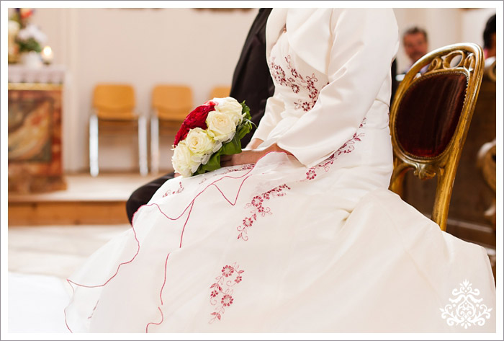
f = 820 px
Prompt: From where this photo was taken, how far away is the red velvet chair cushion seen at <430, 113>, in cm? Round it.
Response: Roughly 243 centimeters

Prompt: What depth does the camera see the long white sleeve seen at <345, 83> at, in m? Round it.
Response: Roughly 2.19 meters

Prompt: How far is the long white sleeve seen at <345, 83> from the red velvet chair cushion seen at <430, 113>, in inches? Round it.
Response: Roughly 15 inches

